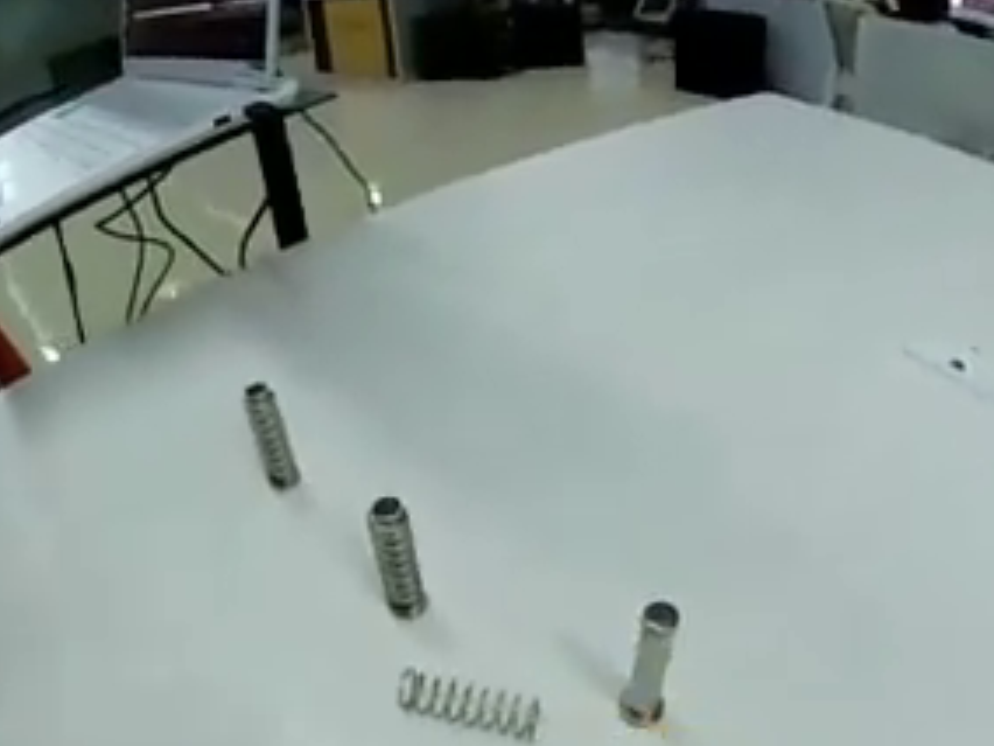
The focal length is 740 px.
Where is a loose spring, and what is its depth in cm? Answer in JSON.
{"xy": [467, 709], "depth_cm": 26.7}
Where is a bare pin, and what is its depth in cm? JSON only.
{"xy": [649, 656], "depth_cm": 22.7}
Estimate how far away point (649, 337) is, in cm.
44.3
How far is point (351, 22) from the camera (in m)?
4.57
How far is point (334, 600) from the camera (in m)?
0.32
